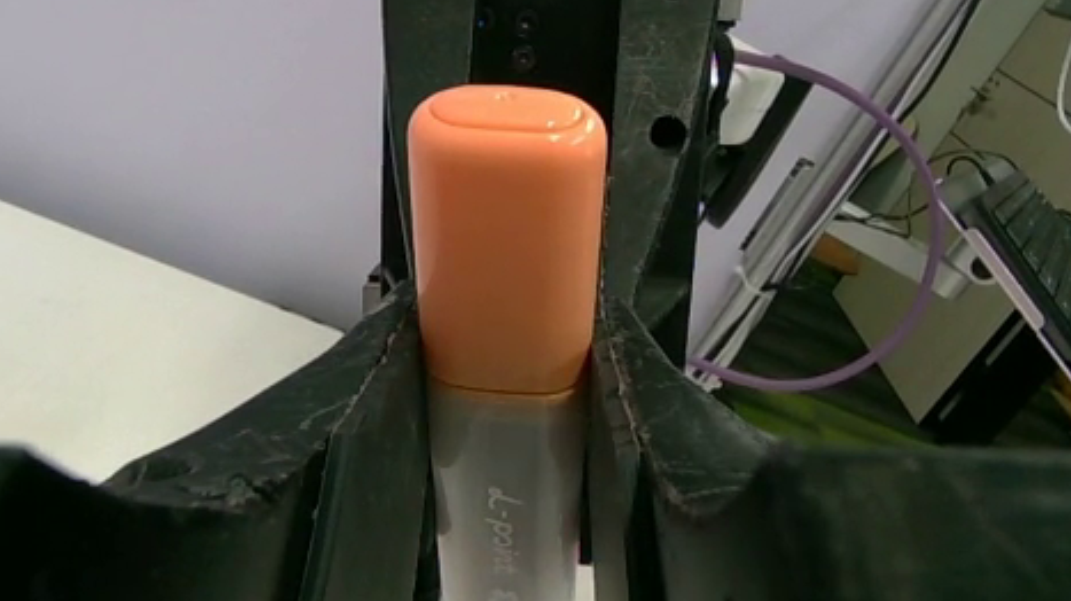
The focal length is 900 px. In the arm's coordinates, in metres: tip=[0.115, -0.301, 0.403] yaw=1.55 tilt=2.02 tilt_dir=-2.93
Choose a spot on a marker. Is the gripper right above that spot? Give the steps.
Marker: pixel (505, 225)
Spot straight below the gripper: below the picture
Error right in the picture ≈ -0.010 m
Error up in the picture ≈ -0.031 m (measured parallel to the ground, though from here the point appears above the landing spot)
Picture right, in the arm's axes = (cos(yaw), sin(yaw)) = (cos(1.55), sin(1.55)) = (0.021, 1.000)
Picture up, in the arm's axes = (-sin(yaw), cos(yaw)) = (-1.000, 0.021)
Move = error right * picture right + error up * picture up = -0.010 * (0.021, 1.000) + (-0.031) * (-1.000, 0.021) = (0.031, -0.011) m
New position = tip + move = (0.115, -0.301) + (0.031, -0.011) = (0.146, -0.312) m
Distance to move = sqrt(0.031^2 + (-0.011)^2) = 0.033 m
Lined up (within 0.02 m)? 0.033 >= 0.02, so no
